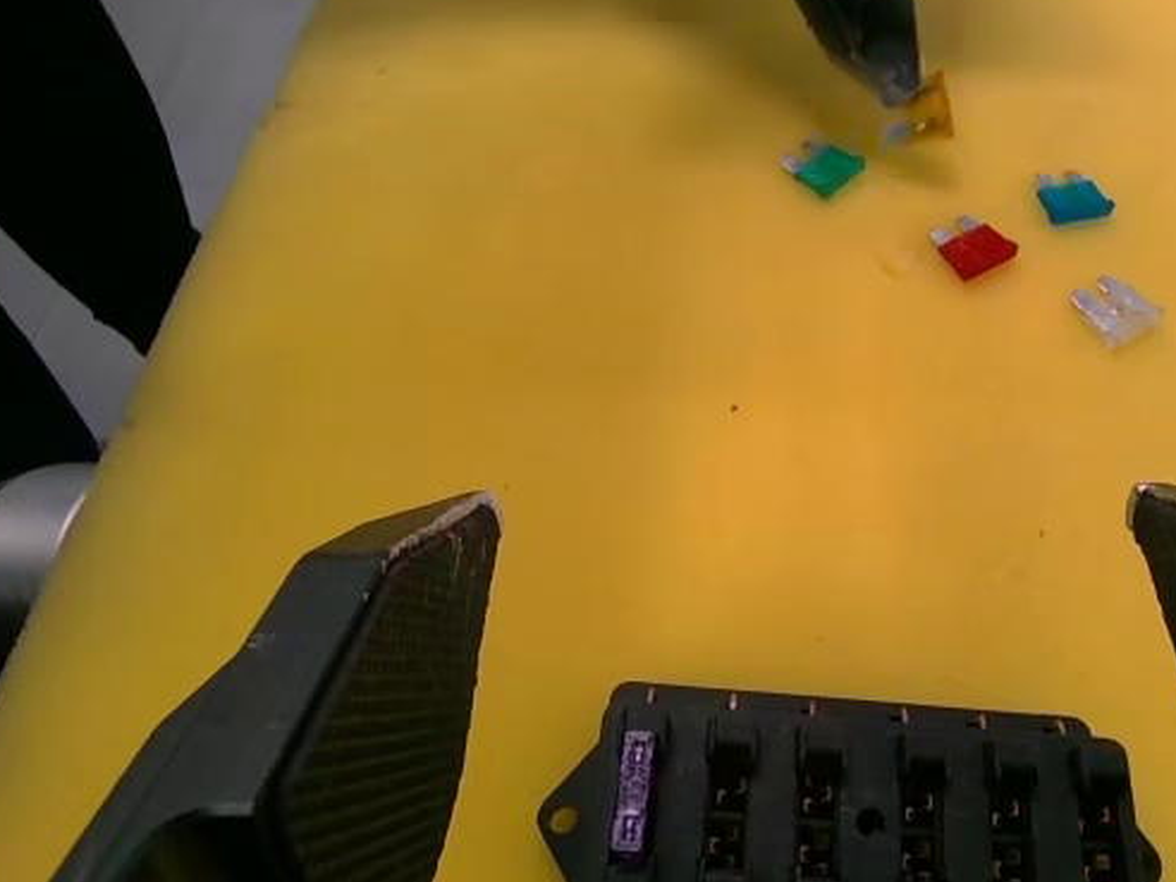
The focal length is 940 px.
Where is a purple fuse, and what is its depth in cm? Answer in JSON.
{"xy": [634, 792], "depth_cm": 14.6}
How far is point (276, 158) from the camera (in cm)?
26.4
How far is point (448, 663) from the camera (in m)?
0.087
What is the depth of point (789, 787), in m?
0.153
